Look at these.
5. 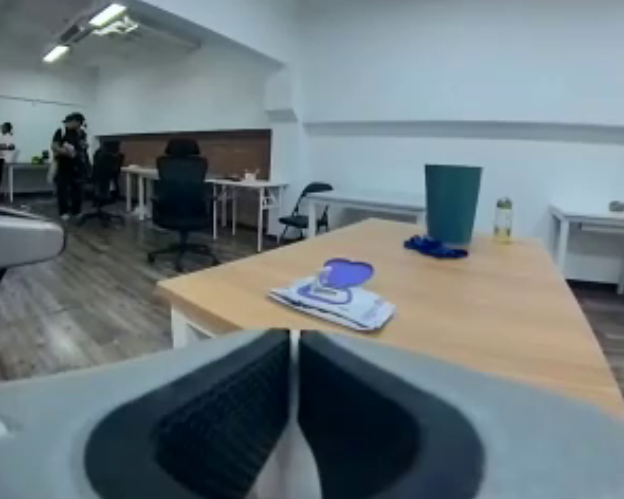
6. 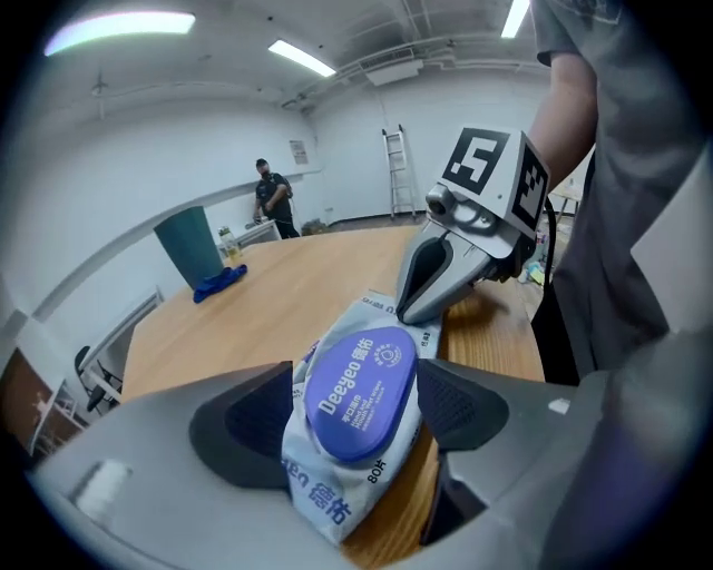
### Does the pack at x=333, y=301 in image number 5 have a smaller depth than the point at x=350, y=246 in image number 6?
no

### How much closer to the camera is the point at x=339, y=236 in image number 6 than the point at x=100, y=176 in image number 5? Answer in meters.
3.0 m

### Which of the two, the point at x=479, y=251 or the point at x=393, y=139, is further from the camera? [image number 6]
the point at x=393, y=139

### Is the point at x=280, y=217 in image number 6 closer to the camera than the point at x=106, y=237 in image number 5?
yes

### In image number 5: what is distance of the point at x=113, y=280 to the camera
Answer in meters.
2.3 m

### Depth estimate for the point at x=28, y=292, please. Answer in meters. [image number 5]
1.8 m

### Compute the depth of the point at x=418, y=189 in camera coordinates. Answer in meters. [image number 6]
3.1 m

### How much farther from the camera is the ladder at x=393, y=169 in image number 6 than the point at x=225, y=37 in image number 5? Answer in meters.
0.8 m

